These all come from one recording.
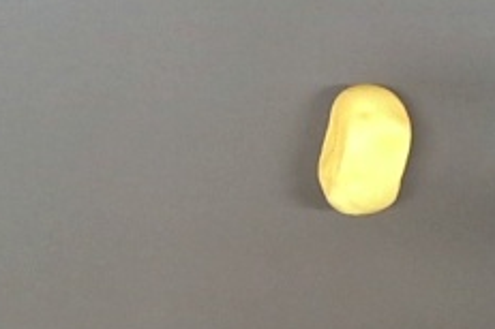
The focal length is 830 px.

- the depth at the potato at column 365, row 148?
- roughly 56.2 centimeters
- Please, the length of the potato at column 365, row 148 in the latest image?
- roughly 9.3 centimeters
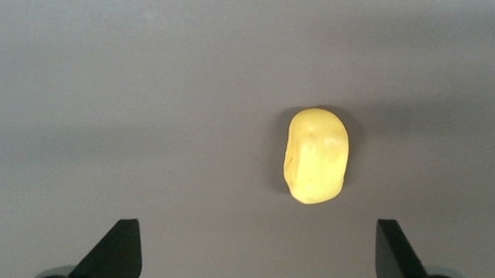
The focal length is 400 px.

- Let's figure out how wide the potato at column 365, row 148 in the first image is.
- roughly 6.0 centimeters
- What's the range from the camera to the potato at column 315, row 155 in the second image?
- roughly 35.3 centimeters
